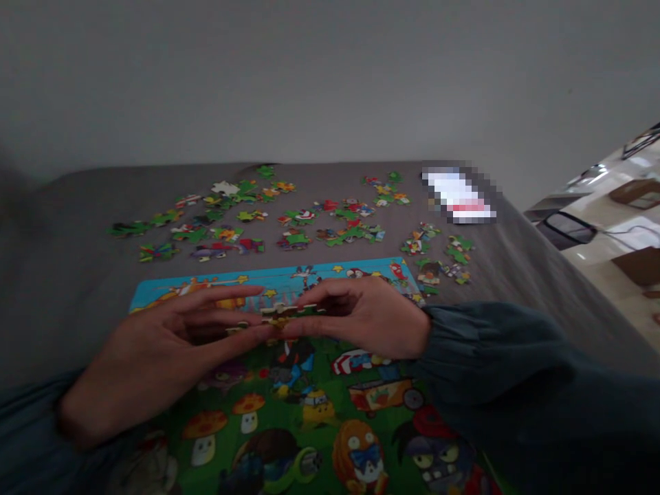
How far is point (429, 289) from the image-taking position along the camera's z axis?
26.4 cm

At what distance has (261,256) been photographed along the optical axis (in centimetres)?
27.5

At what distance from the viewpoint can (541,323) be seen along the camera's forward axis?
0.154m

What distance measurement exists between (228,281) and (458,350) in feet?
0.750

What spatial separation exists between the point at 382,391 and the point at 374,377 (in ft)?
0.047

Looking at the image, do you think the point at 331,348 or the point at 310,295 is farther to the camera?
the point at 331,348

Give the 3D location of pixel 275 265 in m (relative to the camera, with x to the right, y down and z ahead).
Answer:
(-0.064, 0.030, 0.269)

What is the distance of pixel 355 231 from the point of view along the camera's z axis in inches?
12.19

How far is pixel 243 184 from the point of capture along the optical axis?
1.132 feet

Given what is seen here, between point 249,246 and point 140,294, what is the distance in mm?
120

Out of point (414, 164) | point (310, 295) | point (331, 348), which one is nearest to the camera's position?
point (310, 295)

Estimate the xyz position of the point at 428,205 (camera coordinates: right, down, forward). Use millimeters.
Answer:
(163, -92, 354)

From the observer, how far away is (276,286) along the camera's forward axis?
250 mm

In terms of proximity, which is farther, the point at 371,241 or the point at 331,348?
the point at 371,241

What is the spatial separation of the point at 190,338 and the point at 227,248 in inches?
5.39

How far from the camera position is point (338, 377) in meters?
0.197

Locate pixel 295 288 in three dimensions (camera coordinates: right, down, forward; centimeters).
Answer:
(-3.8, 6.1, 25.0)

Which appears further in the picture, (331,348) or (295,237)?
(295,237)

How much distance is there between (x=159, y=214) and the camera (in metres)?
0.297

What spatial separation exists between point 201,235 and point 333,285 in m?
0.200

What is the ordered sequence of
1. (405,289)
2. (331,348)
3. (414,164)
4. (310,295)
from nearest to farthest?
(310,295)
(331,348)
(405,289)
(414,164)

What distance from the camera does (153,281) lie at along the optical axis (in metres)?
0.246

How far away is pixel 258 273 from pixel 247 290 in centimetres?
7.5
